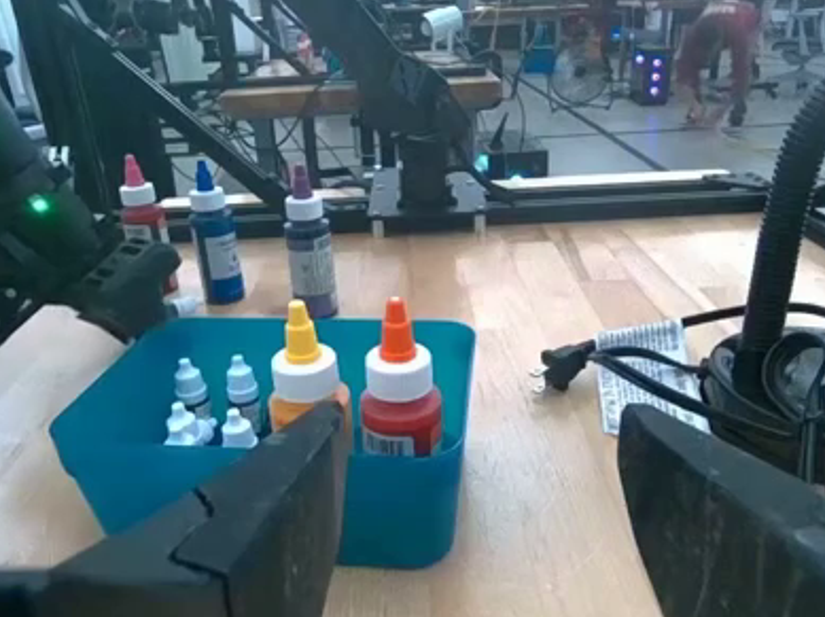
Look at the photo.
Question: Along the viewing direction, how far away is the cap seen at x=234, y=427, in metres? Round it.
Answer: The cap seen at x=234, y=427 lies at roughly 0.36 m from the camera.

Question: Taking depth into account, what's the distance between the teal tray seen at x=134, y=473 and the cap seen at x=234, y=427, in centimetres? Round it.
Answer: The segment joining the teal tray seen at x=134, y=473 and the cap seen at x=234, y=427 has a length of 8 cm.

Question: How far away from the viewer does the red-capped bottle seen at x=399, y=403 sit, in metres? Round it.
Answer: The red-capped bottle seen at x=399, y=403 has a depth from the camera of 0.27 m.

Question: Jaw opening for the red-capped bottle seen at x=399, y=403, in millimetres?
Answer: To fit around the red-capped bottle seen at x=399, y=403, the fingers should spread 25 mm.

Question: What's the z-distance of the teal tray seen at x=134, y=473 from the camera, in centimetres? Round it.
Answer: From the viewpoint of this photo, the teal tray seen at x=134, y=473 is 29 cm away.

